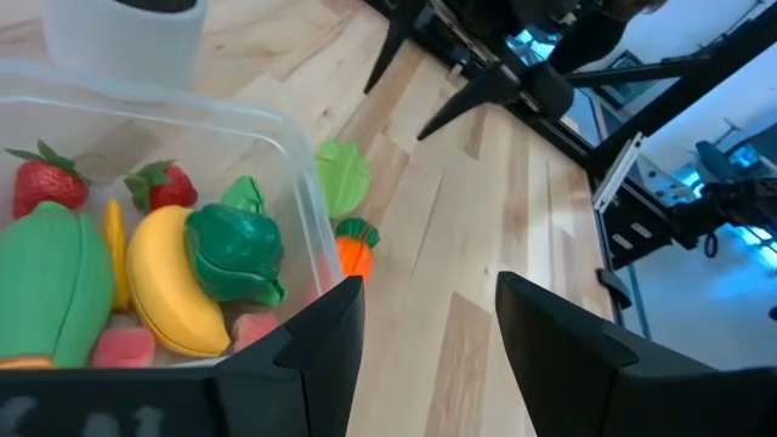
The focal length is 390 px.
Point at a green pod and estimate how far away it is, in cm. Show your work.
Location: (233, 236)
Opposite edges: (188, 254), (282, 254)
Span in the image = 282 - 188 = 94 px
Physical span: about 4.8 cm
Distance = focal length * physical span / span in the image = 390 * 4.8 / 94 = 19.9 cm
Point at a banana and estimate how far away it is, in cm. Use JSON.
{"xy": [182, 316], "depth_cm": 19.7}
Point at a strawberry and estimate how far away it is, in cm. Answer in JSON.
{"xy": [50, 181], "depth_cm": 20.1}
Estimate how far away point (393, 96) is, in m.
0.508
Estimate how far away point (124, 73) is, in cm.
27.3
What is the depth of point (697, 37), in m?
3.662
